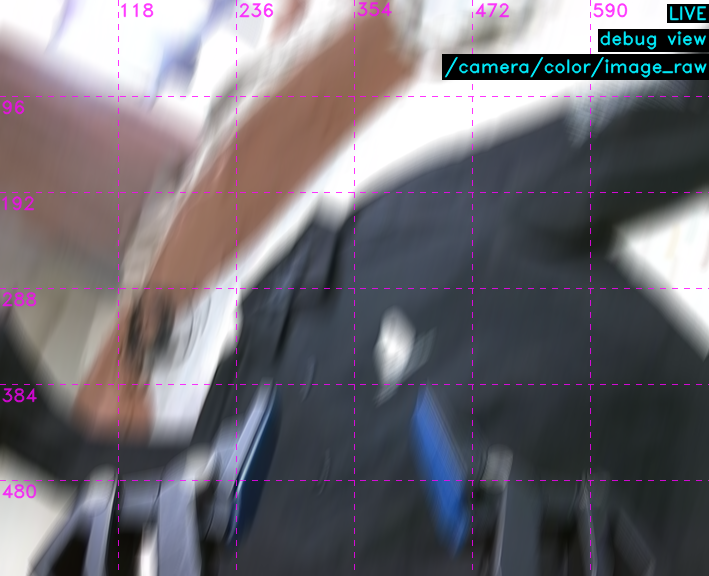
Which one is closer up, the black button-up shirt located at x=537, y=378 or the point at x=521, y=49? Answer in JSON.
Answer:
{"result": "black button-up shirt located at x=537, y=378"}
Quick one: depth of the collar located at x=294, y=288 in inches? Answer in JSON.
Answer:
{"result_in": 16.1}
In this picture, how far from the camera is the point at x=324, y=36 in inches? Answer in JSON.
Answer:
{"result_in": 23.3}
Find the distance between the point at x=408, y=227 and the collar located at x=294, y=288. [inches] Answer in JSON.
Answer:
{"result_in": 6.5}
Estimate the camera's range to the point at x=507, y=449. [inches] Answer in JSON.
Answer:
{"result_in": 5.8}
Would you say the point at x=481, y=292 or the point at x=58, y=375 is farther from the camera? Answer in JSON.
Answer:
{"result": "point at x=58, y=375"}
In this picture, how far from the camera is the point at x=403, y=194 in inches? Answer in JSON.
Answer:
{"result_in": 13.3}
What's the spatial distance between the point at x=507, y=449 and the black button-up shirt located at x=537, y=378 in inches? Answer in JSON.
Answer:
{"result_in": 1.5}
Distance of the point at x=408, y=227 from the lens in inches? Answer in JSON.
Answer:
{"result_in": 12.1}
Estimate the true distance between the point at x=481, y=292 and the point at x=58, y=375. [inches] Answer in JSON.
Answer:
{"result_in": 57.1}
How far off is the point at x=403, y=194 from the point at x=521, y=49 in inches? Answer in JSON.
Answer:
{"result_in": 10.6}
